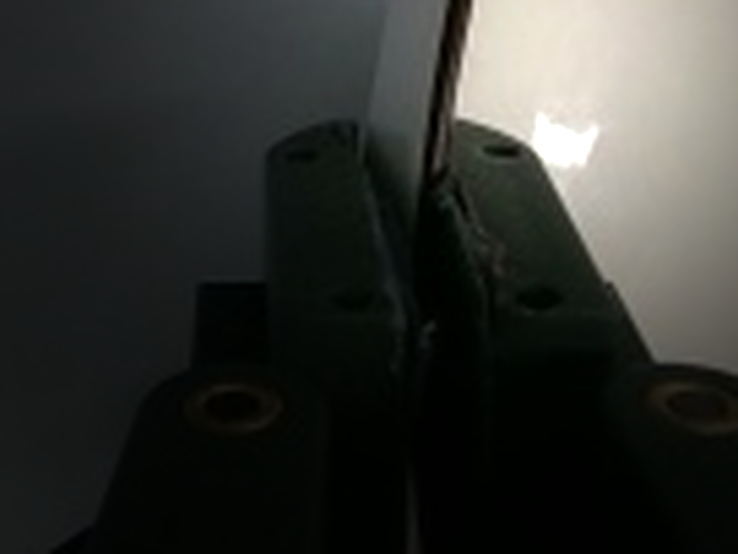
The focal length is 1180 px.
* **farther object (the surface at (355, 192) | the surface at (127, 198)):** The surface at (127, 198)
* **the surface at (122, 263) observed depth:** 17 cm
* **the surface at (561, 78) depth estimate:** 18 cm
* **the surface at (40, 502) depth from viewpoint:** 16 cm
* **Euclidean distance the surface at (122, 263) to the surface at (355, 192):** 8 cm
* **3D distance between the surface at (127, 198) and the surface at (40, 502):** 5 cm
